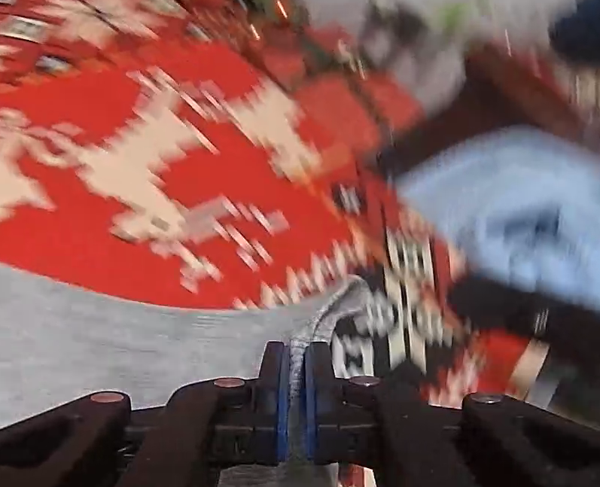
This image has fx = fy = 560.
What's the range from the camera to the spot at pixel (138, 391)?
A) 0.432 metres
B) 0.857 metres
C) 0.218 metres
C
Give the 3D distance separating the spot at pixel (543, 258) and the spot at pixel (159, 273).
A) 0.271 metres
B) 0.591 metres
A
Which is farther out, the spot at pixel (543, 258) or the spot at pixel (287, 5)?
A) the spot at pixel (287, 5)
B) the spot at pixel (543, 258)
A
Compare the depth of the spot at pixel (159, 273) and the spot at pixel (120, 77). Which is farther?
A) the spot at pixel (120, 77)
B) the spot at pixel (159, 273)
A
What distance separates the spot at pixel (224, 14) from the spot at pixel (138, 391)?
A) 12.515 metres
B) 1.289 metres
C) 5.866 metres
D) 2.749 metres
B
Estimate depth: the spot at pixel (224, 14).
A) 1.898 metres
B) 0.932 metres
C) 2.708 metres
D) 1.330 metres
D
